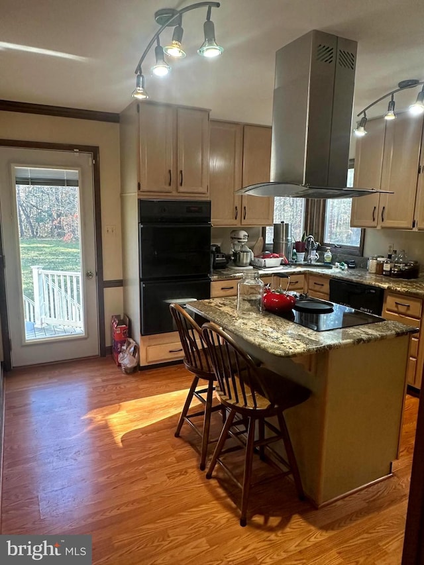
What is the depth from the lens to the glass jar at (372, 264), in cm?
406.6
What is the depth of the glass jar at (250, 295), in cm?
254.7
